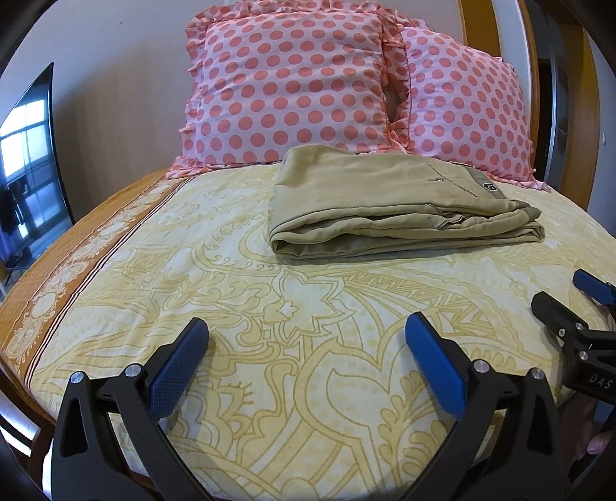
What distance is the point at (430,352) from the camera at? Roughly 8.1 cm
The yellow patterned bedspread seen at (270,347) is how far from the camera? Roughly 10.7 cm
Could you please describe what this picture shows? A folded khaki garment lies on a patterned bedspread in front of two frilled pillows, with black and blue gripper fingers in the foreground.
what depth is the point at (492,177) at Roughly 38.6 cm
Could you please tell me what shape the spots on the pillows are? The spots on the pillows are round.
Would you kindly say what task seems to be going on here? It looks like a piece of clothing is being folded on a bed.
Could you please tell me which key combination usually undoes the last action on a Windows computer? Ctrl and Z
